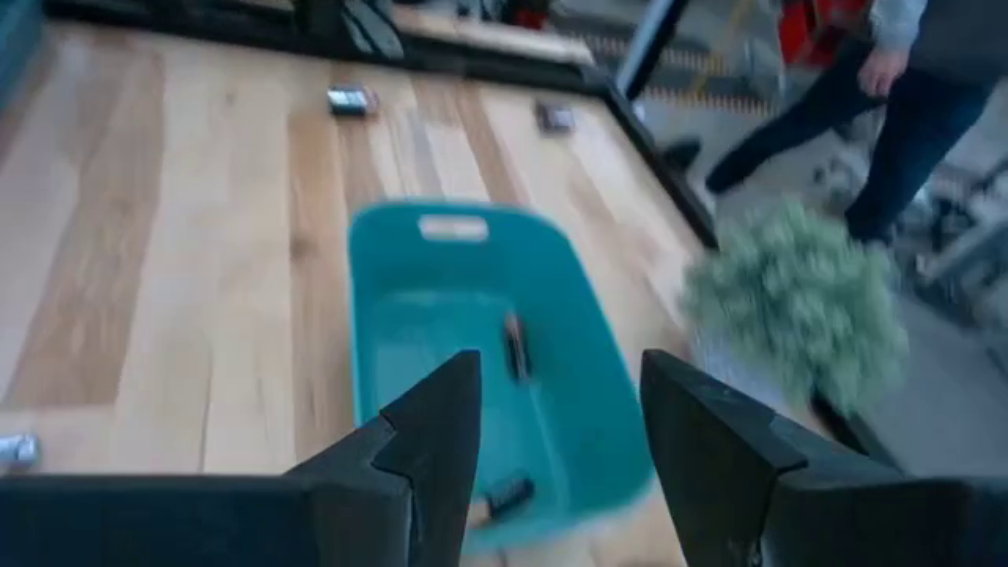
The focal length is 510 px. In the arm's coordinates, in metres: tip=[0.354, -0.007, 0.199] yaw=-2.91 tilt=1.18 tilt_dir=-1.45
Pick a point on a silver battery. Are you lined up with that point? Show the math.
Silver battery: at (19, 446)
Going straight down, the gripper lands: below the image
Error right in the image ~ -0.195 m
Error up in the image ~ 0.050 m
Image right, in the arm's axes = (cos(yaw), sin(yaw)) = (cos(-2.91), sin(-2.91)) = (-0.973, -0.230)
Image up, in the arm's axes = (-sin(yaw), cos(yaw)) = (0.230, -0.973)
Move = error right * image right + error up * image up = -0.195 * (-0.973, -0.230) + 0.050 * (0.230, -0.973) = (0.201, -0.004) m
Target = tip + move = (0.354, -0.007) + (0.201, -0.004) = (0.555, -0.011) m
Distance to move = sqrt(0.201**2 + (-0.004)**2) = 0.201 m
Lined up (within 0.02 m)? 0.201 >= 0.02, so no
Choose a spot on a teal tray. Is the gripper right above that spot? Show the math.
Teal tray: at (457, 265)
Going straight down, the gripper lands: below the image
Error right in the image ~ -0.005 m
Error up in the image ~ 0.209 m
Image right, in the arm's axes = (cos(yaw), sin(yaw)) = (cos(-2.91), sin(-2.91)) = (-0.973, -0.230)
Image up, in the arm's axes = (-sin(yaw), cos(yaw)) = (0.230, -0.973)
Move = error right * image right + error up * image up = -0.005 * (-0.973, -0.230) + 0.209 * (0.230, -0.973) = (0.053, -0.202) m
Target = tip + move = (0.354, -0.007) + (0.053, -0.202) = (0.407, -0.209) m
Distance to move = sqrt(0.053**2 + (-0.202)**2) = 0.209 m
Lined up (within 0.02 m)? 0.209 >= 0.02, so no
